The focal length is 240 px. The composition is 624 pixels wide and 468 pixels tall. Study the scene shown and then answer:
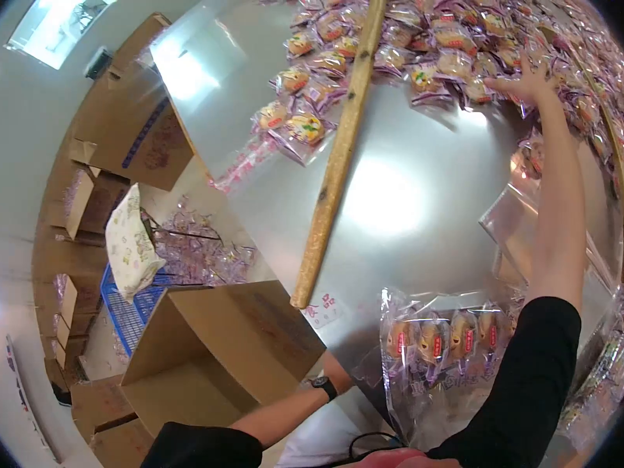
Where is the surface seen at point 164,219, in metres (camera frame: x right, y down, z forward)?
(-0.923, -0.090, 1.301)

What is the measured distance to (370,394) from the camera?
12.32 inches

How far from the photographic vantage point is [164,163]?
3.794 feet

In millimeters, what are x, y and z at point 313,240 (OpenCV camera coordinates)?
(3, 9, 333)

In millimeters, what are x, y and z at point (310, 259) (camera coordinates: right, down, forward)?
(-1, 35, 336)

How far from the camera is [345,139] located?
32.1cm

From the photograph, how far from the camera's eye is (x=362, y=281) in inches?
39.88

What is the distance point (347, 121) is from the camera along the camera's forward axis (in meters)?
0.32

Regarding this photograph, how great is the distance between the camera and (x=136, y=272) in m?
0.69

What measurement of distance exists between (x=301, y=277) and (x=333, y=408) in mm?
302

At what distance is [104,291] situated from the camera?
99.9 cm

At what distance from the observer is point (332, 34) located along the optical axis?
1.261ft

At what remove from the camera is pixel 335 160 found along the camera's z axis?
0.32 m
